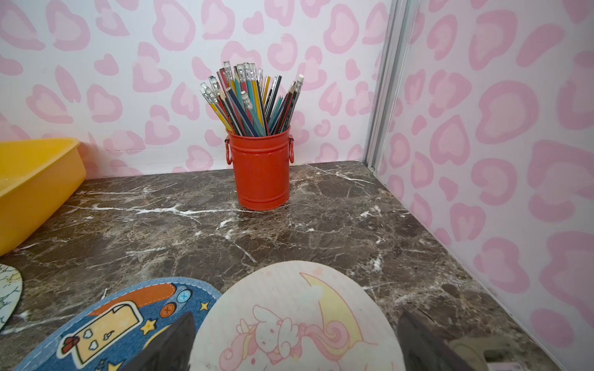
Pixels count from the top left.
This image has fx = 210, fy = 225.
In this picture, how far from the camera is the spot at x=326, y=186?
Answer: 402 mm
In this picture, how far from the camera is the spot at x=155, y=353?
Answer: 67 mm
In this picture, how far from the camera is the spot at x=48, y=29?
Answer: 333 mm
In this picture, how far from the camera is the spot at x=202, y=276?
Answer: 239 mm
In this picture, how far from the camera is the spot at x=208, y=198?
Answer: 364 mm
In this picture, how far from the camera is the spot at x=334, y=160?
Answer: 534 mm
